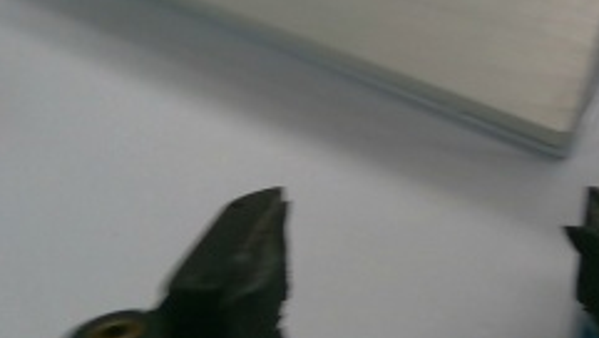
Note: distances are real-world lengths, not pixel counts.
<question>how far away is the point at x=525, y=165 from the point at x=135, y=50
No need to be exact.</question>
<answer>Estimated: 23 centimeters.</answer>
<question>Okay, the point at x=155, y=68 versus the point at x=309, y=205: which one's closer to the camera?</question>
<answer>The point at x=309, y=205 is closer.</answer>
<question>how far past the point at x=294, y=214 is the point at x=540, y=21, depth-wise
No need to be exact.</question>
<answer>The point at x=540, y=21 is farther by 5 centimeters.</answer>
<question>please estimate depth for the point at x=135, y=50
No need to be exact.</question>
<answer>Close to 33 centimeters.</answer>
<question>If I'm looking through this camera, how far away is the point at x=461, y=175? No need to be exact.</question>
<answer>Somewhere near 24 centimeters.</answer>
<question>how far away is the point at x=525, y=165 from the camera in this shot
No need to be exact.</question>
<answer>Depth: 24 centimeters.</answer>
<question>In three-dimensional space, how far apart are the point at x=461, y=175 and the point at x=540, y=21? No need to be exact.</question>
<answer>About 11 centimeters, straight-line.</answer>
